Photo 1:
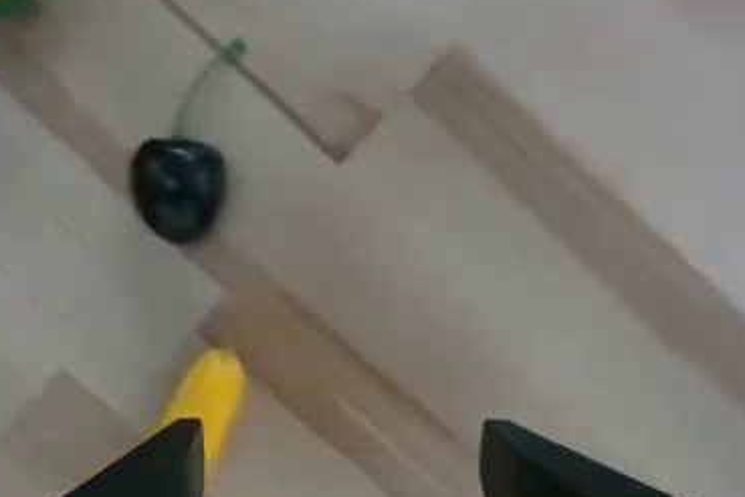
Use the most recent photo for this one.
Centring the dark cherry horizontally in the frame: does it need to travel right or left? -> right
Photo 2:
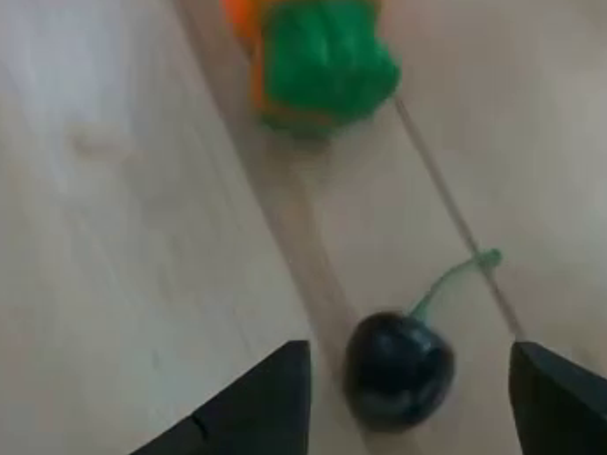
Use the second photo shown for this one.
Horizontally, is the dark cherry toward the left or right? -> right
